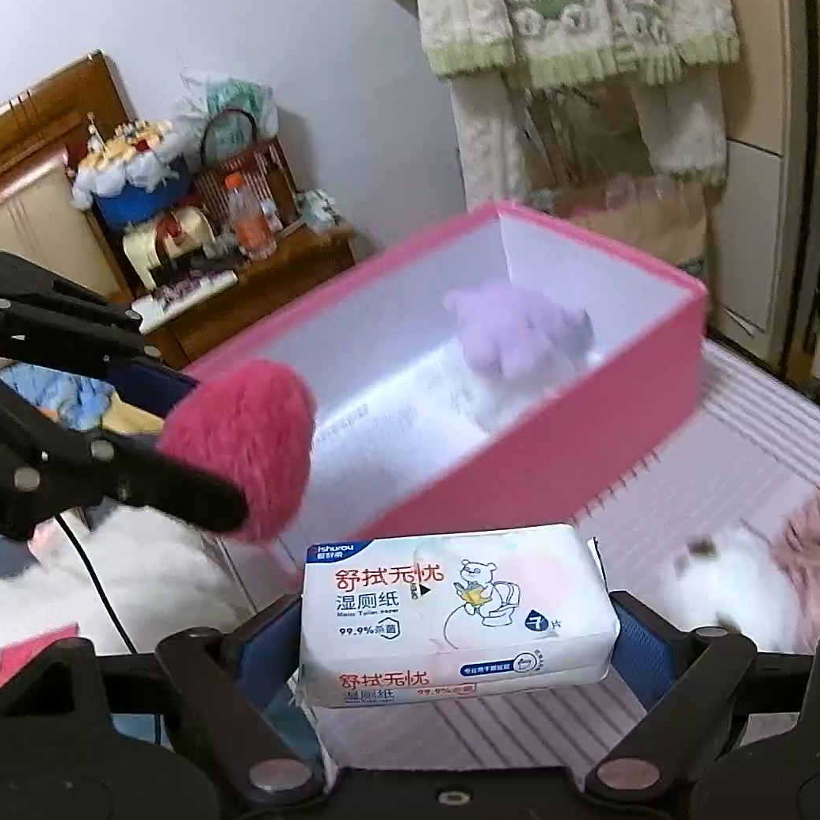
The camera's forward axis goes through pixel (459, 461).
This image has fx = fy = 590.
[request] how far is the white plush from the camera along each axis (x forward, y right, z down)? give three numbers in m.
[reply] [0.230, 0.119, 0.050]
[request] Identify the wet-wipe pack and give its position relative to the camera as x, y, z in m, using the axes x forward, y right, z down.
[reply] [0.138, 0.000, 0.034]
